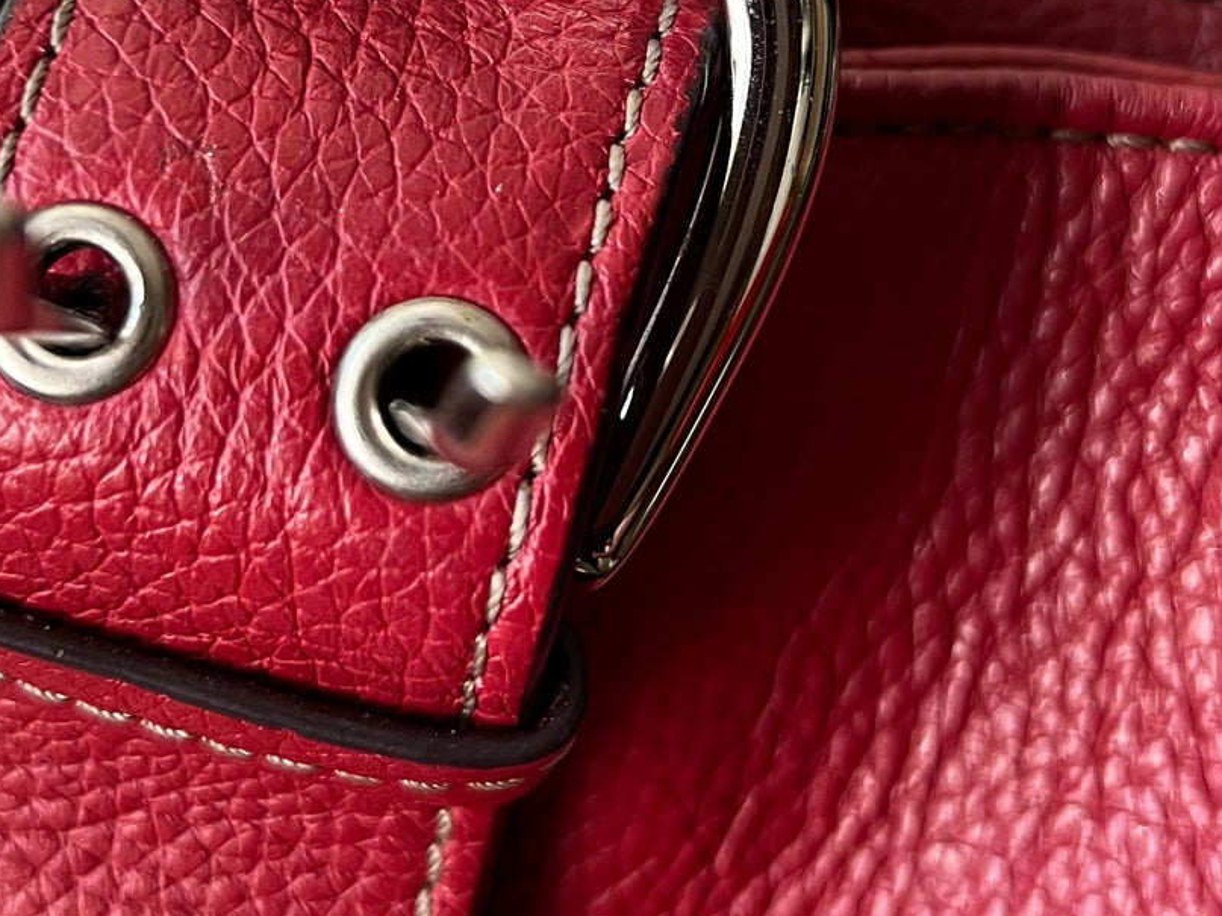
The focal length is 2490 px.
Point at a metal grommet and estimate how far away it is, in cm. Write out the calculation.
Location: (438, 401)
Opposite edges: (335, 408), (554, 392)
Size in the image = sqrt((554 - 335)**2 + (408 - 392)**2) = 220 px
Physical size ~ 1.3 cm
Depth = focal length * physical size / size in the image = 2490 * 1.3 / 220 = 14.7 cm
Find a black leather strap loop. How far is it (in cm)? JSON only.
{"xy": [205, 676], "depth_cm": 14.8}
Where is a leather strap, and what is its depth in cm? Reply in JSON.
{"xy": [236, 474], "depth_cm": 14.6}
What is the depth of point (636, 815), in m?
0.163
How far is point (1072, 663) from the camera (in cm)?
15.9
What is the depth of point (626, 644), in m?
0.164
